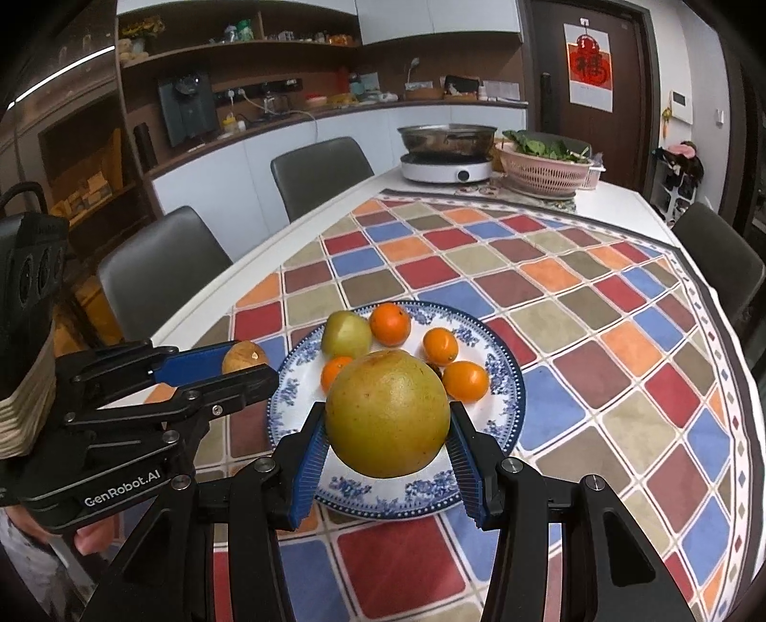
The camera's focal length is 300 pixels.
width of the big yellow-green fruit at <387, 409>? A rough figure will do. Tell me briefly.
46 mm, roughly.
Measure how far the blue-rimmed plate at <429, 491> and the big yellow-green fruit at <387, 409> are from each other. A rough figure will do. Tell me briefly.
Best guess: 115 mm.
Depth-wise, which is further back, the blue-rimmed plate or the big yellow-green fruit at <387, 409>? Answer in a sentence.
The blue-rimmed plate, it's more distant.
